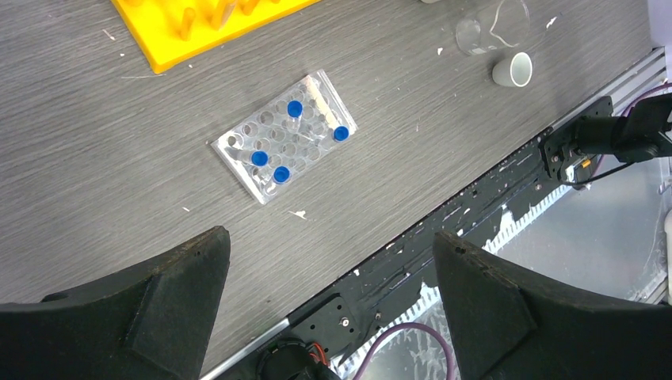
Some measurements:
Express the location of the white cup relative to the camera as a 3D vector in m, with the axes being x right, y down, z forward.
[0.240, -0.164, 0.461]
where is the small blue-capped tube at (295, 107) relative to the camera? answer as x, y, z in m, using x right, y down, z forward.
[-0.035, -0.073, 0.293]
